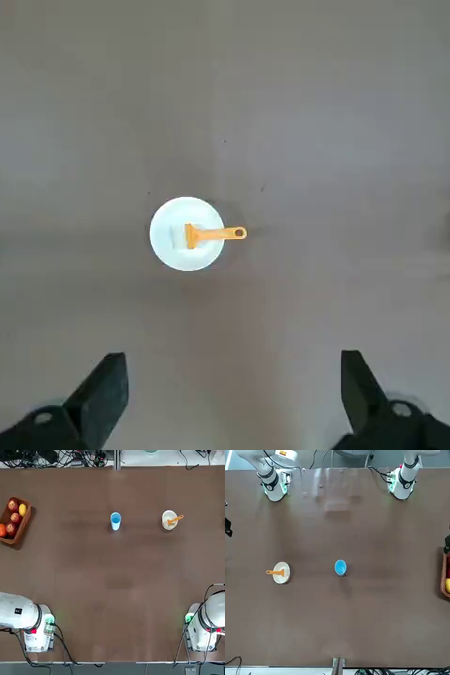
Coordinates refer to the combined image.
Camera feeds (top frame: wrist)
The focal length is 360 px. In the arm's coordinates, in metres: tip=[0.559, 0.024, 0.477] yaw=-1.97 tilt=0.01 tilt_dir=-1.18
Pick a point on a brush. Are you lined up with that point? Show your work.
Brush: pixel (214, 235)
Spot straight below the gripper: (251, 228)
Error right in the image ≈ -0.060 m
Error up in the image ≈ -0.006 m
Image right, in the arm's axes = (cos(yaw), sin(yaw)) = (cos(-1.97), sin(-1.97)) = (-0.389, -0.921)
Image up, in the arm's axes = (-sin(yaw), cos(yaw)) = (0.921, -0.389)
Move = error right · image right + error up · image up = -0.060 · (-0.389, -0.921) + (-0.006) · (0.921, -0.389) = (0.018, 0.058) m
New position = tip + move = (0.559, 0.024) + (0.018, 0.058) = (0.577, 0.082) m
Distance to move = √(0.018² + 0.058²) = 0.061 m
Lined up (within 0.02 m)? 0.061 ≥ 0.02, so no
